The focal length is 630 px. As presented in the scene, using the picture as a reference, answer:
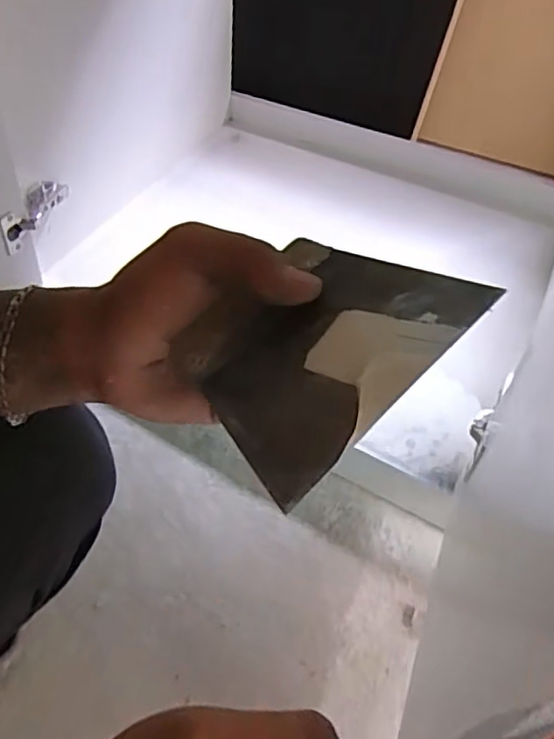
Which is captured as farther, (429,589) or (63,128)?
(63,128)

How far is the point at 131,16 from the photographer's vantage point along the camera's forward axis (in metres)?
1.239

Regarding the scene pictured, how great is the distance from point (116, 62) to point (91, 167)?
0.883 ft

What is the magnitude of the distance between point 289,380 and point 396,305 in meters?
0.052

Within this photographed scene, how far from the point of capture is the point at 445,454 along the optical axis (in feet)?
2.520

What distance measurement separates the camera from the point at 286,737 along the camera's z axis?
188 mm

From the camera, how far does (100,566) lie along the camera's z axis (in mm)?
712

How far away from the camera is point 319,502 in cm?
79.2

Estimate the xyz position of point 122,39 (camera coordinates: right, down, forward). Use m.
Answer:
(-0.342, -0.730, 1.279)

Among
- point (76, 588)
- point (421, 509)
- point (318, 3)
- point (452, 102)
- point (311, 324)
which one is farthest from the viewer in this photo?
point (452, 102)

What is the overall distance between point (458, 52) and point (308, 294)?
4.755ft

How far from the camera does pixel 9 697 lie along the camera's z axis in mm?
630

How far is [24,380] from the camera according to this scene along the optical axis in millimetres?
309

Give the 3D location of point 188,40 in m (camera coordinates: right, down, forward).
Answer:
(-0.191, -0.717, 1.271)

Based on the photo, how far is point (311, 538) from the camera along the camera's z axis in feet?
2.470

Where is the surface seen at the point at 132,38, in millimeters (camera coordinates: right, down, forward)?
(-318, -732, 1281)

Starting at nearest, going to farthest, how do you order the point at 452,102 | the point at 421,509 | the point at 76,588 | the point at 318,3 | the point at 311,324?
the point at 311,324, the point at 76,588, the point at 421,509, the point at 318,3, the point at 452,102

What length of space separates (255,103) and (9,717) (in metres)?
1.036

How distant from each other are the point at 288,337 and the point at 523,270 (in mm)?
920

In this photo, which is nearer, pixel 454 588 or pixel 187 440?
pixel 454 588

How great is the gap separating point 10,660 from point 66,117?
3.975 feet

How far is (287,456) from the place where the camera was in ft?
0.741

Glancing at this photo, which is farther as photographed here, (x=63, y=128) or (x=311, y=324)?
(x=63, y=128)
